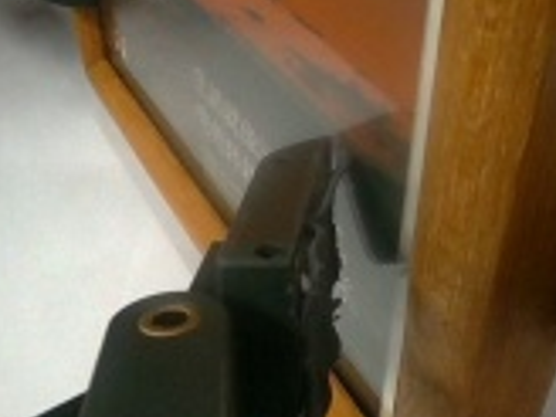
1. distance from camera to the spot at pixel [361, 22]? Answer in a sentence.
The range from the camera to the spot at pixel [361, 22] is 8.0 centimeters.
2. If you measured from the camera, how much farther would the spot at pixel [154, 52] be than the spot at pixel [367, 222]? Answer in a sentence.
Compared with the spot at pixel [367, 222], the spot at pixel [154, 52] is farther from the lens by 8.5 centimeters.
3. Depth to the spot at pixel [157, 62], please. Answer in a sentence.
Along the camera's viewing axis, the spot at pixel [157, 62] is 17.7 centimeters out.
